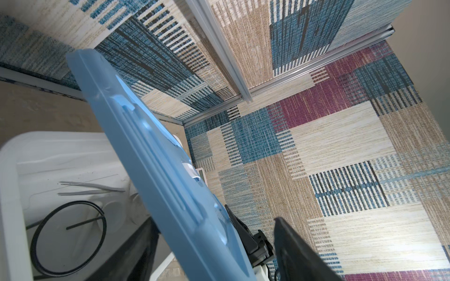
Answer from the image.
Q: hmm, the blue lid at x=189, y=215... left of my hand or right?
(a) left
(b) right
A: a
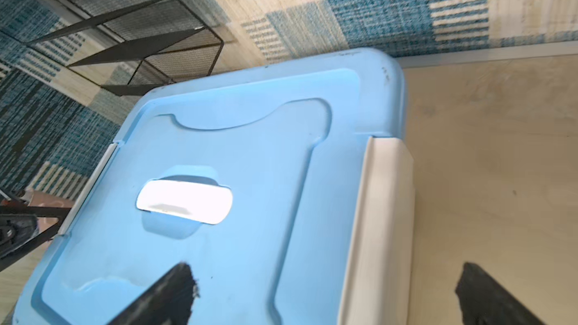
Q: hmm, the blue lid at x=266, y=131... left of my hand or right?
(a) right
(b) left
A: b
